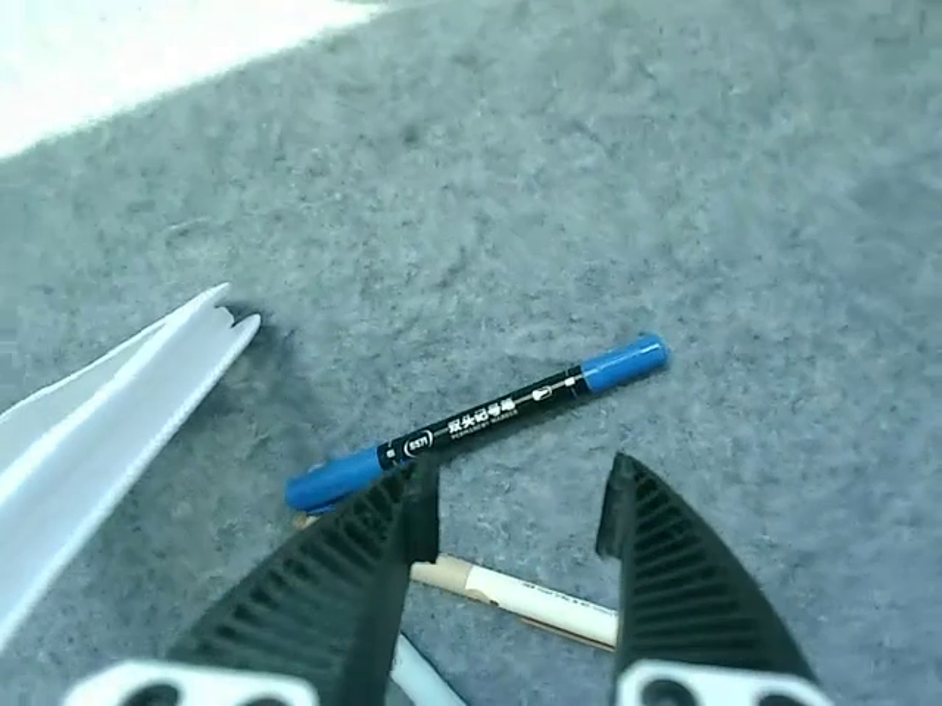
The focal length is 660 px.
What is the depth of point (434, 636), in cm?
23.5
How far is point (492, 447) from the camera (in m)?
0.223
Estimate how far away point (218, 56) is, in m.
0.244
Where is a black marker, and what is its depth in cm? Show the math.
Location: (479, 419)
Endpoints: (287, 503), (664, 344)
Span in the image = sqrt((664 - 287)**2 + (503 - 344)**2) = 409 px
Actual span ~ 14.1 cm
Distance from the camera = focal length * actual span / span in the image = 660 * 14.1 / 409 = 22.8 cm
